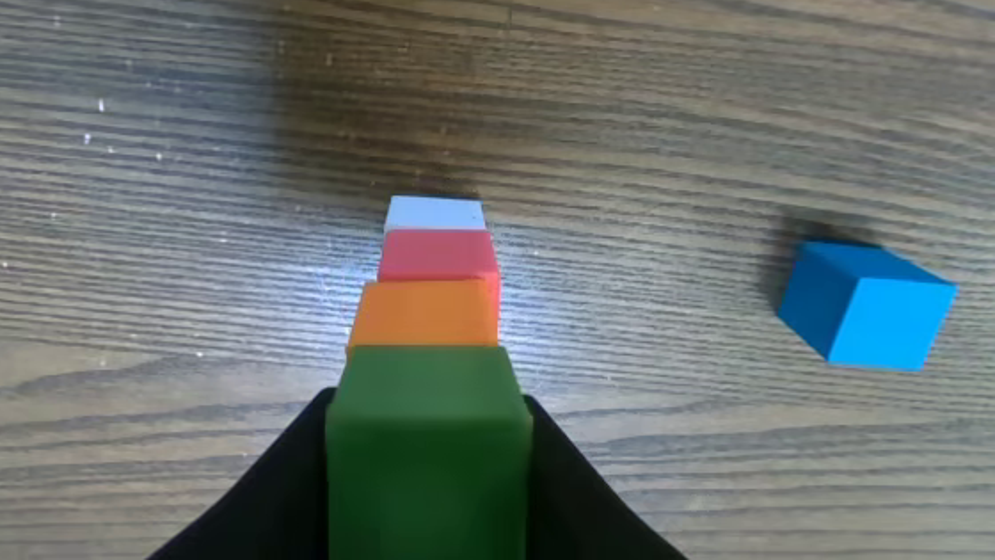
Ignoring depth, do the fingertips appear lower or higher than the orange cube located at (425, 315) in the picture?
lower
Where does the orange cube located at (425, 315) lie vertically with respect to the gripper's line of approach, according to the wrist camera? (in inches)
0.5in up
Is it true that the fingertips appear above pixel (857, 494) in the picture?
yes
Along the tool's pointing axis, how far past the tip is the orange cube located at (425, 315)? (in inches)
~0.5in
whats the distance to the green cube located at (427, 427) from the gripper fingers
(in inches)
~0.9in
